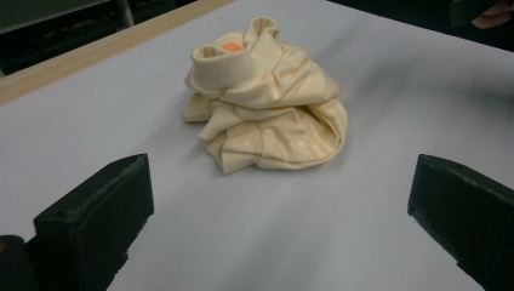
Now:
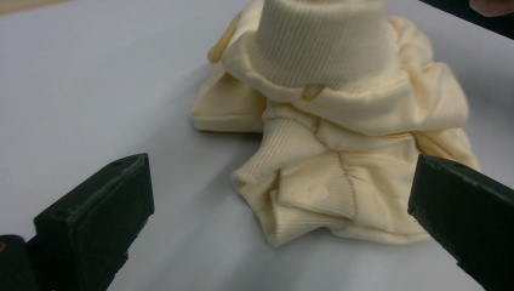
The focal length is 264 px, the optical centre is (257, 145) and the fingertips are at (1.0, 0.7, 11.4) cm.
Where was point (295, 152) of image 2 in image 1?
[225, 121]
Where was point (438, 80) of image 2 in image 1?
[297, 77]
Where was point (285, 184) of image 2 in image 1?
[227, 141]
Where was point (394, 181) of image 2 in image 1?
[285, 133]
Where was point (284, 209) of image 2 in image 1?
[226, 153]
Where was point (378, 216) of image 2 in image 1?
[277, 152]
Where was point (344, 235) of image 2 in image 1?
[262, 166]
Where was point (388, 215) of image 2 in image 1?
[285, 152]
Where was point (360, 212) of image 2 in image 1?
[264, 150]
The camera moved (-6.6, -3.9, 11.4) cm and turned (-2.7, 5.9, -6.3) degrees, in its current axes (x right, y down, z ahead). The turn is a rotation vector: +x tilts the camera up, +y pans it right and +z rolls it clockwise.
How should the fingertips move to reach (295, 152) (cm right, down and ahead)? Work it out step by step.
Match in image 1: (225, 121)
Lens distortion: small
Without the rotation = (225, 121) rotated by (2.7, -5.9, 6.3) degrees = (200, 103)
Parallax in x = 200 - 295 = -95 px
Pixels from centre = 200 - 257 = -57 px
Depth = (focal length · move right - pixels from centre · move ahead) / parallax = (264 · (-6.6) - (-57) · 11.4) / (-95) = (-1742.4 - (-649.8)) / (-95) = -1092.6 / (-95) = 11.5 cm
Right of the camera = (x - centre x) · depth / focal length = (295 - 257) · 11.5 / 264 = 1.7 cm
Down from the camera = (y - centre y) · depth / focal length = (152 - 145) · 11.5 / 264 = 0.3 cm
From the fingertips = (right, down, depth) - fingertips = (1.7, 0.3, 11.5) - (1.0, 0.7, 11.4) = (0.7, -0.4, 0.1) cm
Would the fingertips close on that exact spot? yes
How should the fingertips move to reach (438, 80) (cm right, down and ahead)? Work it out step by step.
Match in image 1: (297, 77)
Lens distortion: small
Without the rotation = (297, 77) rotated by (2.7, -5.9, 6.3) degrees = (278, 68)
Parallax in x = 278 - 438 = -160 px
Pixels from centre = 278 - 257 = 21 px
Depth = (focal length · move right - pixels from centre · move ahead) / parallax = (264 · (-6.6) - 21 · 11.4) / (-160) = (-1742.4 - 239.4) / (-160) = -1981.8 / (-160) = 12.4 cm
Right of the camera = (x - centre x) · depth / focal length = (438 - 257) · 12.4 / 264 = 8.5 cm
Down from the camera = (y - centre y) · depth / focal length = (80 - 145) · 12.4 / 264 = -3.1 cm
From the fingertips = (right, down, depth) - fingertips = (8.5, -3.1, 12.4) - (1.0, 0.7, 11.4) = (7.5, -3.8, 1.0) cm
Would the fingertips close on that exact spot? no
